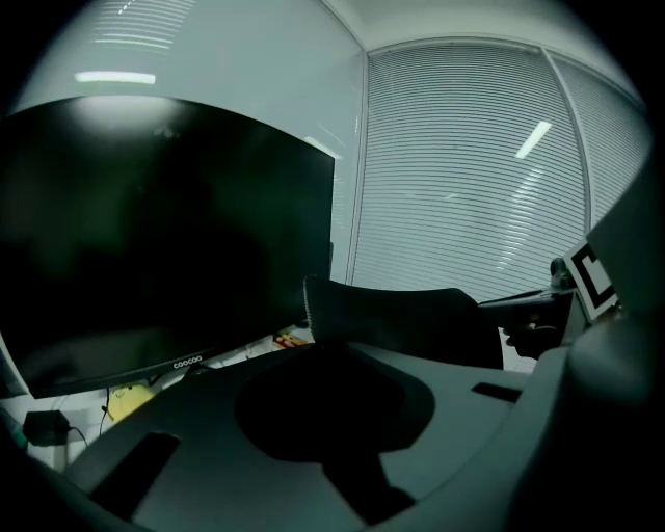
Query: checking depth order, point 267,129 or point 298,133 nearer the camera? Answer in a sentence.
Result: Of point 267,129 and point 298,133, the camera is closer to point 267,129.
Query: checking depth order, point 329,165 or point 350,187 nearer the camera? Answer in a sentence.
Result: Of point 329,165 and point 350,187, the camera is closer to point 329,165.
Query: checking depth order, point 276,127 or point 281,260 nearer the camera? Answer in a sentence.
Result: Of point 276,127 and point 281,260, the camera is closer to point 281,260.
